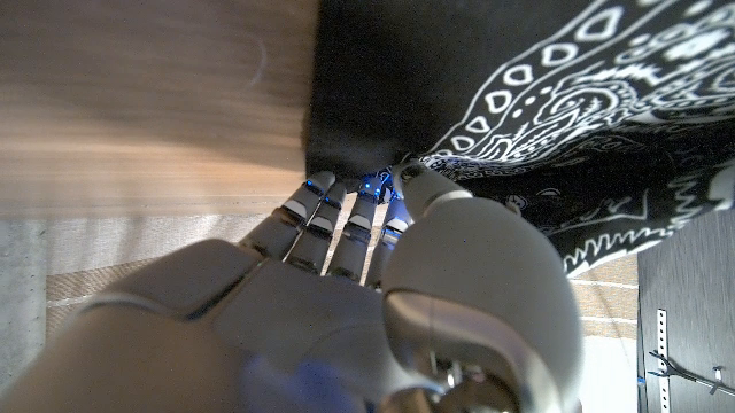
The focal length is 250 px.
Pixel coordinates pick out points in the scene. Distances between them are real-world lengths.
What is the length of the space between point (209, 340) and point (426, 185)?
2.93 inches

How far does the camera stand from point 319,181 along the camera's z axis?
0.130 meters

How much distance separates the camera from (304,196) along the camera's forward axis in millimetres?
118

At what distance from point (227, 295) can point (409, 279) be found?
0.147 ft

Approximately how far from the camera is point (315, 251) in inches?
4.19

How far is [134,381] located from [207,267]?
26 mm

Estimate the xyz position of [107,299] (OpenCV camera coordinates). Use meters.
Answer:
(-0.056, 0.016, 0.054)

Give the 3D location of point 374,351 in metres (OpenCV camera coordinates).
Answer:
(0.001, 0.030, 0.061)

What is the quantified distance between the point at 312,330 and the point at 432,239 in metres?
0.036

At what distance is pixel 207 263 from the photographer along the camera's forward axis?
0.067 meters

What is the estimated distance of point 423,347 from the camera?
54 mm

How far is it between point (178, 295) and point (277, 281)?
22mm

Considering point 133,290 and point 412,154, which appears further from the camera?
point 412,154

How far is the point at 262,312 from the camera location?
0.205 feet

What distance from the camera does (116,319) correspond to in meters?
0.052

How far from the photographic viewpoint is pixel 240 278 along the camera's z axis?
6.9cm

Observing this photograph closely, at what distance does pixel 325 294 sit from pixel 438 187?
0.049 metres

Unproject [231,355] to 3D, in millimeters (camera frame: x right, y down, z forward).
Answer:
(-30, 27, 54)

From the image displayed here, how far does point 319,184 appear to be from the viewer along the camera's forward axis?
12.9cm

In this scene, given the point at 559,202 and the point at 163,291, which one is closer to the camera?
the point at 163,291

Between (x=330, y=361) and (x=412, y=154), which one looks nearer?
(x=330, y=361)
